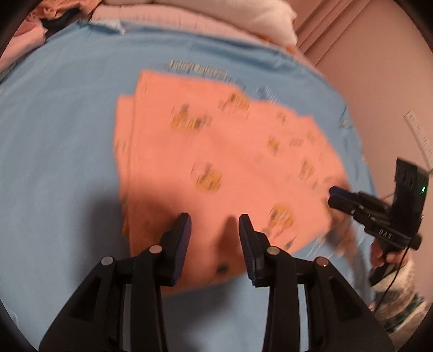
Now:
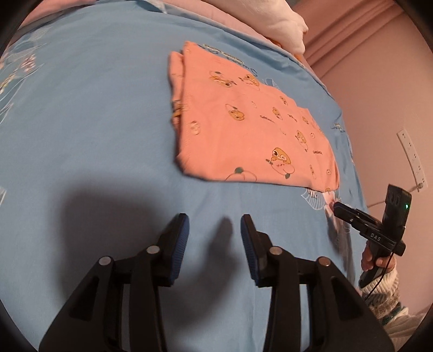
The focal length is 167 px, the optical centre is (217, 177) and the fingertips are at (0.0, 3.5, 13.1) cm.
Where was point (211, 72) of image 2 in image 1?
[174, 111]
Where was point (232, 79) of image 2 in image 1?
[207, 111]
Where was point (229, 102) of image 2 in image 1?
[199, 159]
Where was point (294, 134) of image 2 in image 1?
[298, 170]
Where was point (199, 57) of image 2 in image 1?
[158, 91]
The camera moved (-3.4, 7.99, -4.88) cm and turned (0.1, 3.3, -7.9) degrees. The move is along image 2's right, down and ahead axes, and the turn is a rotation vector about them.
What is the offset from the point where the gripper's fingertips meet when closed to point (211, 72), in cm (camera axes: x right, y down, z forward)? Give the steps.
Same point in image 1: (174, 111)
Lens distortion: large, but it has little effect on this depth
Without the rotation = (174, 111) rotated by (-0.1, -3.3, 7.9) degrees = (173, 104)
Parallax in x = 173 - 211 = -38 px
Pixels from centre = 173 - 217 = -44 px
Depth = (focal length · move right - pixels from centre · move ahead) / parallax = (167 · (-3.4) - (-44) · (-4.88)) / (-38) = (-567.8 - 214.72) / (-38) = -782.52 / (-38) = 20.6 cm
Right of the camera ≈ -0.9 cm
Down from the camera ≈ -15.1 cm
Offset = (right, down, depth) - fingertips = (-0.9, -15.1, 20.6) - (0.0, 3.5, 13.1) = (-0.9, -18.6, 7.5) cm
Between the fingers? no
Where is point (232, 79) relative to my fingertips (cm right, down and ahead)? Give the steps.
Same point in image 1: (207, 111)
Lens distortion: too large to triangulate
Estimated depth ≈ 22.2 cm
Right of the camera ≈ 2.4 cm
Down from the camera ≈ -15.0 cm
Offset = (right, down, depth) - fingertips = (2.4, -15.0, 22.2) - (0.0, 3.5, 13.1) = (2.4, -18.5, 9.1) cm
Between the fingers? no
